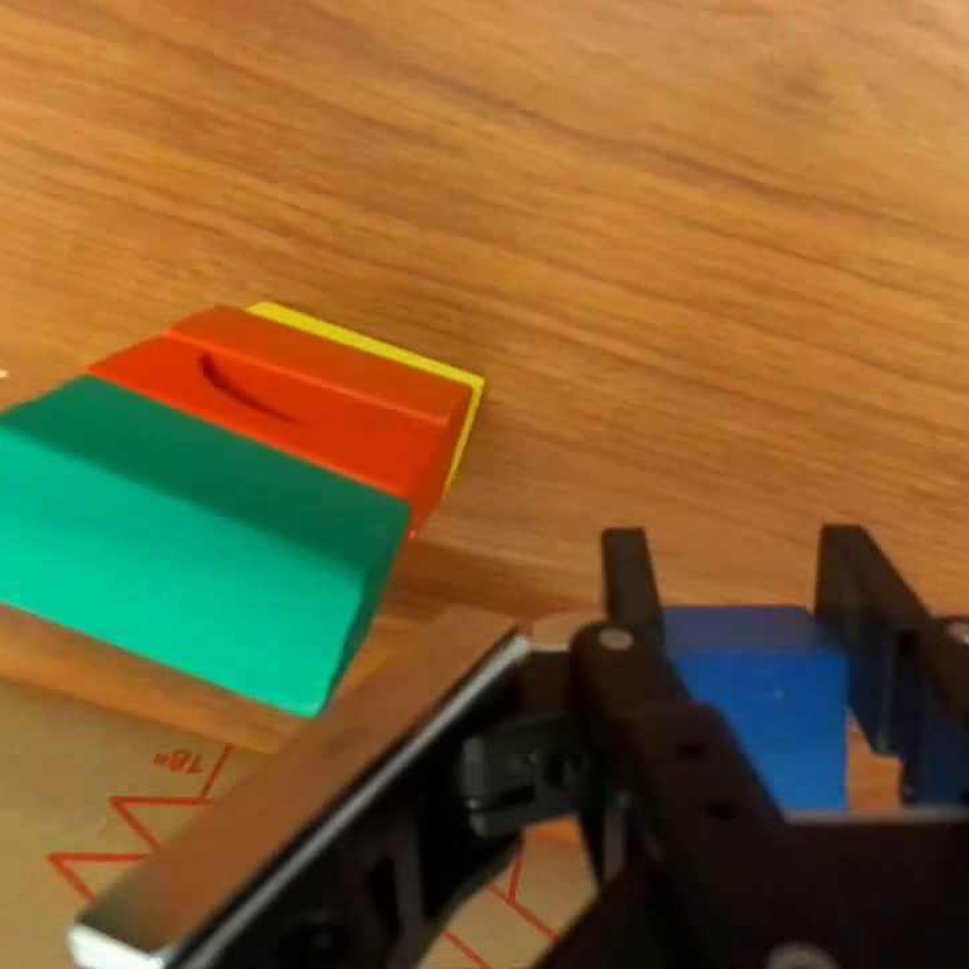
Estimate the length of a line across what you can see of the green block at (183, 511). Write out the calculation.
True span ~ 3.8 cm
Endpoints: (130, 650), (216, 426)
Span in the image = sqrt((216 - 130)**2 + (650 - 426)**2) = 240 px
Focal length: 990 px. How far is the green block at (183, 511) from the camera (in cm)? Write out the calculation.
Depth = focal length * true span / span in the image = 990 * 3.8 / 240 = 15.7 cm
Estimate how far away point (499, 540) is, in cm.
26.8
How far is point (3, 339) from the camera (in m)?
0.26
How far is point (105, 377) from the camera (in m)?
0.17
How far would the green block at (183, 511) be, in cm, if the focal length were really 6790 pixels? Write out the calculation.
Depth = focal length * true span / span in the image = 6790 * 3.8 / 240 = 107.5 cm
